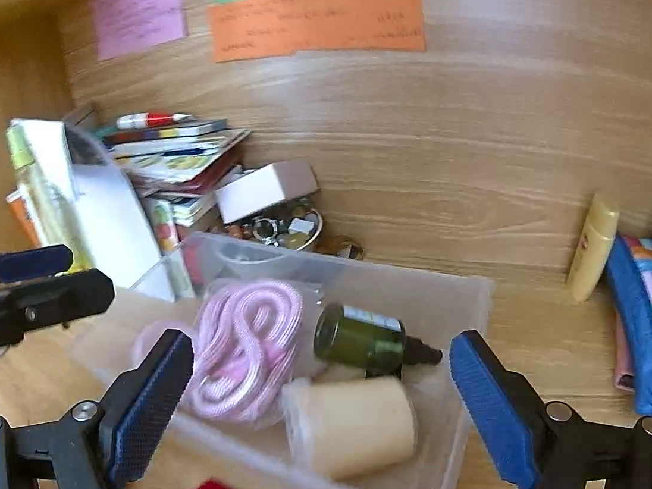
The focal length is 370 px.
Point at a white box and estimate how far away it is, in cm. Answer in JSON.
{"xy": [284, 181], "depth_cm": 31.8}
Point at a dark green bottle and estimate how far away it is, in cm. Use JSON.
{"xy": [350, 337], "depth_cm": 22.3}
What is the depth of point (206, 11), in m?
0.306
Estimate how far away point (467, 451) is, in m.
0.201
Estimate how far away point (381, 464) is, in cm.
17.6
